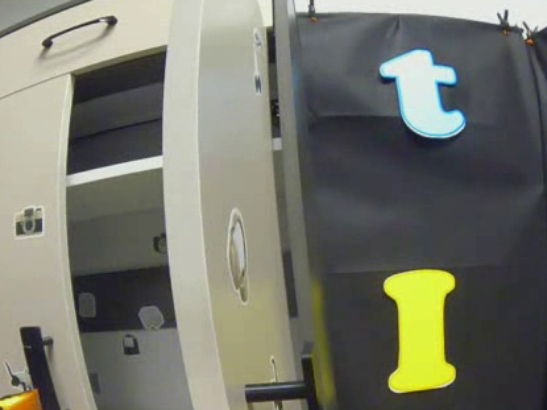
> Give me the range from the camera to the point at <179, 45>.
It's 17.8 cm away.
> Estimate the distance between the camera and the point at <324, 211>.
The camera is 88.6 cm from the point at <324, 211>.
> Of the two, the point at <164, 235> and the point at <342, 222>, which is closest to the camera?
The point at <164, 235> is nearer the lens.
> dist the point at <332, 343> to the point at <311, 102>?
Estimated: 61.2 cm.
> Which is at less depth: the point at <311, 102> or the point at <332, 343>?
The point at <332, 343> is closer.
